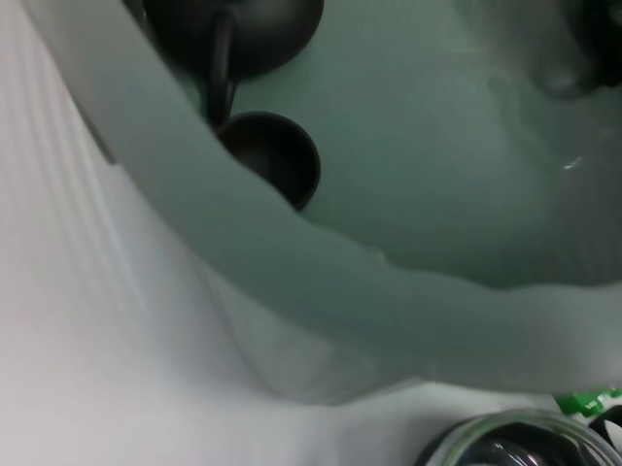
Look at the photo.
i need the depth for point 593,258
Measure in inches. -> Around 10.8 inches.
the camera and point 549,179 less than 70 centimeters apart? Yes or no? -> yes
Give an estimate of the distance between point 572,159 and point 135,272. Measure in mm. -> Around 215 millimeters.
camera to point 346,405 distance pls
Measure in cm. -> It's about 23.5 centimeters away.
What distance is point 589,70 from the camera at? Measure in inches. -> It's roughly 12.0 inches from the lens.
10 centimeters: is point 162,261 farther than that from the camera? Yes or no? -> yes
